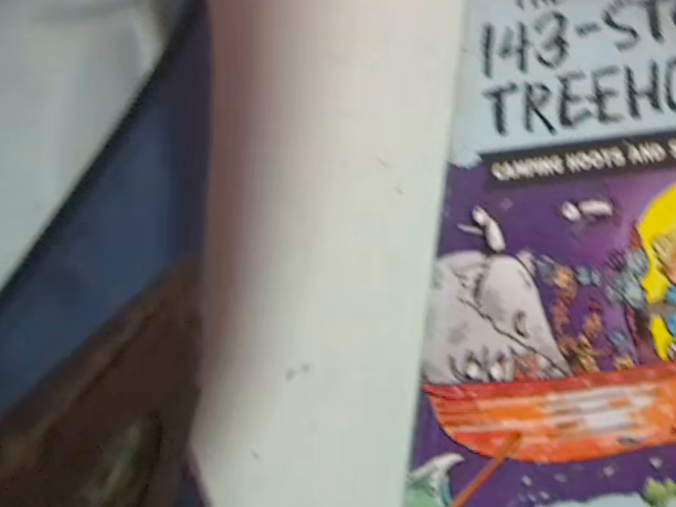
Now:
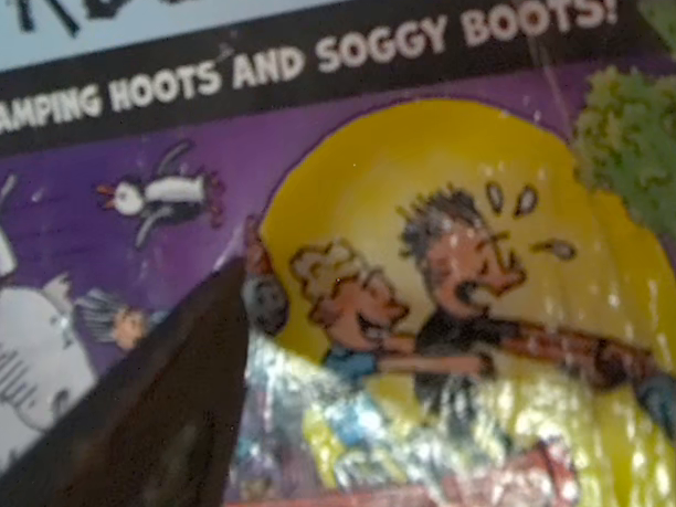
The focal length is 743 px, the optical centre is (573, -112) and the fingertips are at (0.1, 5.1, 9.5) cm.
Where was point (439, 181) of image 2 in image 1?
out of view
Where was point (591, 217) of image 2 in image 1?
out of view
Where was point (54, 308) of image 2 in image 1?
[522, 267]
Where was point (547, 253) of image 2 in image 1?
out of view
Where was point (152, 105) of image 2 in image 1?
[589, 168]
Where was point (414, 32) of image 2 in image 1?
out of view
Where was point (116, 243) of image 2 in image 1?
[562, 233]
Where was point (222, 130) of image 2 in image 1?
[621, 180]
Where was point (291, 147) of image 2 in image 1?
[653, 189]
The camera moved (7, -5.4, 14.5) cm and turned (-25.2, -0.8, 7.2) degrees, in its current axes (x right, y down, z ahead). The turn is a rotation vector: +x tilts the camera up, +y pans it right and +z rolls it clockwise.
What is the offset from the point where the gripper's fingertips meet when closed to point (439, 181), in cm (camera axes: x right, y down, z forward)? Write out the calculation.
In image 1: out of view, so can't triangulate
Depth: about 9.2 cm
Right of the camera: about -1.7 cm
Down from the camera: about 3.4 cm
From the fingertips = (right, down, depth) - fingertips = (-1.7, 3.4, 9.2) - (0.1, 5.1, 9.5) = (-1.8, -1.7, -0.3) cm
Between the fingers? maybe
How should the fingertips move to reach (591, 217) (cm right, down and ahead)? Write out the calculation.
In image 1: out of view, so can't triangulate
Depth: about 8.9 cm
Right of the camera: about 0.2 cm
Down from the camera: about 3.7 cm
From the fingertips = (right, down, depth) - fingertips = (0.2, 3.7, 8.9) - (0.1, 5.1, 9.5) = (0.1, -1.4, -0.6) cm
Between the fingers? maybe
